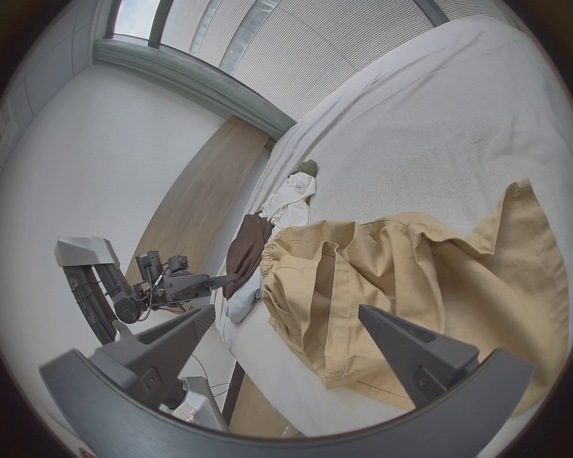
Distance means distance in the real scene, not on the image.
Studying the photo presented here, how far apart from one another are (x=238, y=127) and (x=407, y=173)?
4.372 feet

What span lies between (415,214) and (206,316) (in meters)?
0.209

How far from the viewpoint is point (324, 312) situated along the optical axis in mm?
152

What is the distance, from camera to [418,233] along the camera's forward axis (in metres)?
0.108

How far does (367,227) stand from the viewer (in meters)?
0.199

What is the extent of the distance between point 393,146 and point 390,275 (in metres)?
0.255

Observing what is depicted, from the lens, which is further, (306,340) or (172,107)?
(172,107)

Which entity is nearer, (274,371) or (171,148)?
(274,371)

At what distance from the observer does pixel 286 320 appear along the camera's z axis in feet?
0.640

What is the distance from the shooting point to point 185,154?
35.78 inches

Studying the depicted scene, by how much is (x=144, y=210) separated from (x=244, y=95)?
106.1cm

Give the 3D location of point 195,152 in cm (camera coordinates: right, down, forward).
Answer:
(-65.3, -55.8, 95.3)

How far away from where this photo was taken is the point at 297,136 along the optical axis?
0.830m

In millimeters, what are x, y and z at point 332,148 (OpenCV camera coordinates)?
(145, -252, 438)

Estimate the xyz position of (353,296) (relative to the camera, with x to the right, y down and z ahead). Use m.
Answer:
(0.073, 0.072, 0.150)

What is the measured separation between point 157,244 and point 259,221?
0.633 meters

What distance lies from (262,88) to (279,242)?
1355mm

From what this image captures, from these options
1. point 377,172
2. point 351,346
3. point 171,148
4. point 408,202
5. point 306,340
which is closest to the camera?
point 351,346

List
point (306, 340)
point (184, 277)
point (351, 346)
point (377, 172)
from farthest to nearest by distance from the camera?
point (377, 172)
point (184, 277)
point (306, 340)
point (351, 346)

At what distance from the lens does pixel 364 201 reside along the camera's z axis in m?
0.260

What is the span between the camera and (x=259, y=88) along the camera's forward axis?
971 millimetres

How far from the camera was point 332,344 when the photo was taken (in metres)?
0.124

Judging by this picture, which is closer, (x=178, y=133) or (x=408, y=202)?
(x=408, y=202)
